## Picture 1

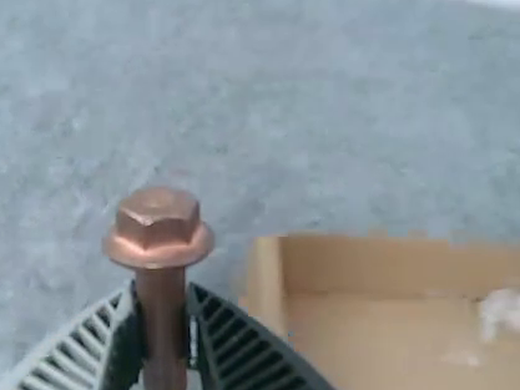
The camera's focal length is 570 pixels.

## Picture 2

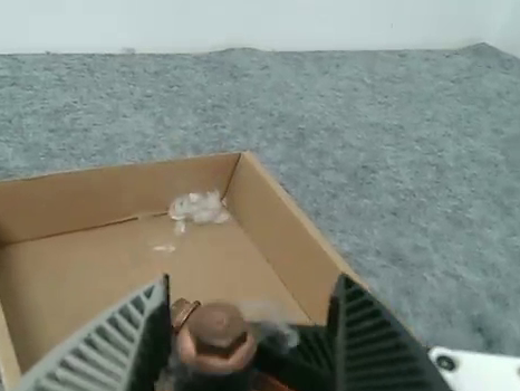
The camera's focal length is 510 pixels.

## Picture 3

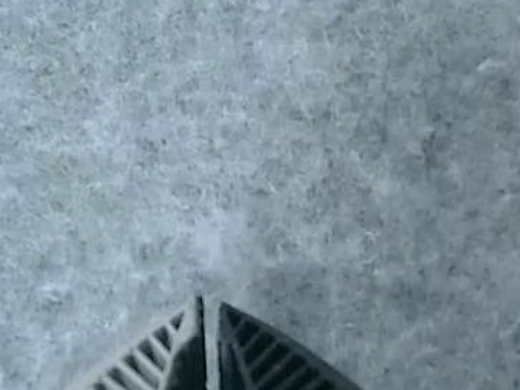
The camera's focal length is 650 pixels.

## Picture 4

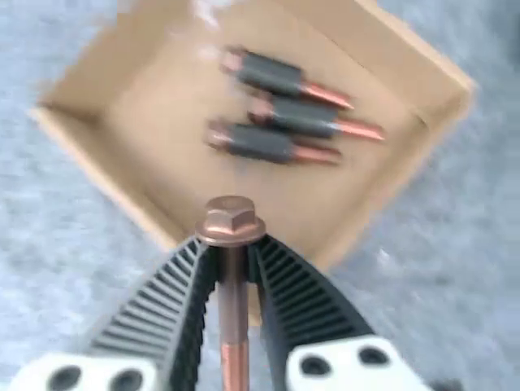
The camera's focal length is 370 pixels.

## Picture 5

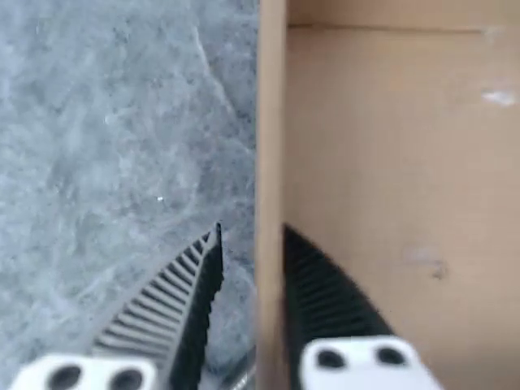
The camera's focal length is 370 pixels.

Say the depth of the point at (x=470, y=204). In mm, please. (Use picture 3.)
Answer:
~166 millimeters.
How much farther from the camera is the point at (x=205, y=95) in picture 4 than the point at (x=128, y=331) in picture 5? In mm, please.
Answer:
119 millimeters.
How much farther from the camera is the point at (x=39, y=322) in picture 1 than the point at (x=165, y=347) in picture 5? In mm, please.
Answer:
143 millimeters.
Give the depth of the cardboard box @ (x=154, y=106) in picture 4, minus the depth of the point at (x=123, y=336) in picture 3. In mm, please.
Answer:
52 millimeters.
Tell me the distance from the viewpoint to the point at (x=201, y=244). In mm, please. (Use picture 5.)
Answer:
~116 millimeters.
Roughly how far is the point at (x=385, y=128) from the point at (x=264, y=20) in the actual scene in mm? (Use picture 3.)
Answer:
~42 millimeters.
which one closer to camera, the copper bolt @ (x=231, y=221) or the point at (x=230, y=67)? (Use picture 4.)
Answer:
The copper bolt @ (x=231, y=221).
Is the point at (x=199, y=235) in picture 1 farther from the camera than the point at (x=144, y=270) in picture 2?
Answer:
No.
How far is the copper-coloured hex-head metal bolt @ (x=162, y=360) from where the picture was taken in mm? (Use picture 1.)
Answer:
~120 millimeters.
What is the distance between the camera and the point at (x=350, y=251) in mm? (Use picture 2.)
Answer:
~382 millimeters.
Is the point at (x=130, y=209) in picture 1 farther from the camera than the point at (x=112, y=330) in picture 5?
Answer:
Yes.
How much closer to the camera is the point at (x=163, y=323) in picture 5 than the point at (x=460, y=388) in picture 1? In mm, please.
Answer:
171 millimeters.
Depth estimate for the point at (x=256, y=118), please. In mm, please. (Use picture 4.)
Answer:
~191 millimeters.
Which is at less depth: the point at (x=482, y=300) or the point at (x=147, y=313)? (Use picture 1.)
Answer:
The point at (x=147, y=313).
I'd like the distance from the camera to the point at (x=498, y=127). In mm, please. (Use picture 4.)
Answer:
~195 millimeters.
